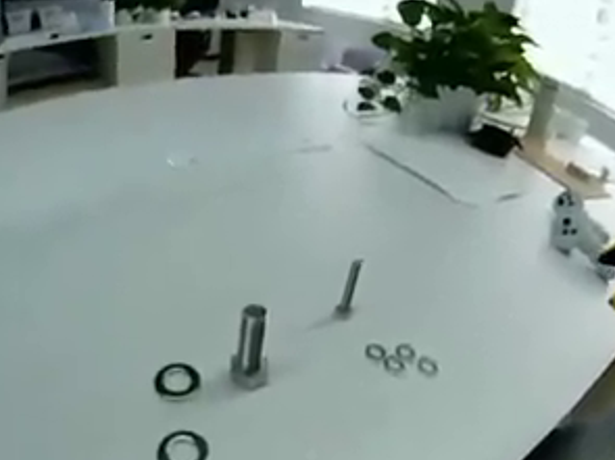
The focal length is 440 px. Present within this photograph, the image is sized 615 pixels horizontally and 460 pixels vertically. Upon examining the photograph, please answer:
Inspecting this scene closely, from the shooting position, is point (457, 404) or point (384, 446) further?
point (457, 404)

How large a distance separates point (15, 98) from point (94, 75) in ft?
3.140

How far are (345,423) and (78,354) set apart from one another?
0.222 metres

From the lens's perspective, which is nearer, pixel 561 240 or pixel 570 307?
pixel 570 307

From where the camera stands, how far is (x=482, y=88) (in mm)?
943

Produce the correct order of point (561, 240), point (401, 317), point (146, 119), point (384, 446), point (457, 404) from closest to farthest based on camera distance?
point (384, 446), point (457, 404), point (401, 317), point (561, 240), point (146, 119)

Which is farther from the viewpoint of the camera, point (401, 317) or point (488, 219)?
point (488, 219)

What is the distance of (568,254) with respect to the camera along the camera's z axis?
621mm

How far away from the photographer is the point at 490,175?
837mm

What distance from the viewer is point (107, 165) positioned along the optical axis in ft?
2.061

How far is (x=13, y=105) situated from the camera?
348.4 centimetres

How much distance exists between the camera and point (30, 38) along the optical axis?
262.9 centimetres

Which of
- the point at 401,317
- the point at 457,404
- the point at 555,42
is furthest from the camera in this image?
the point at 555,42

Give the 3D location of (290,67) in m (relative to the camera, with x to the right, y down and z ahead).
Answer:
(-0.101, -1.306, 3.354)

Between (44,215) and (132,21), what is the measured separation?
3.263m

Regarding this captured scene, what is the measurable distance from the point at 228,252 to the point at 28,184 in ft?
1.161

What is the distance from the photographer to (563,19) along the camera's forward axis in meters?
2.089

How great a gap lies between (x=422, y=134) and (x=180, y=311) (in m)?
0.763

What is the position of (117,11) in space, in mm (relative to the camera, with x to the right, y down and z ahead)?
(-1381, -1815, 2951)

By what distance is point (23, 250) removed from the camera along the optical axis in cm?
42.1

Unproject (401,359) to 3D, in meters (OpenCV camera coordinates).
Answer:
(0.084, 0.110, 0.368)

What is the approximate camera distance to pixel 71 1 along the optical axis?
4079mm

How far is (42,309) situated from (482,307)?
450 millimetres
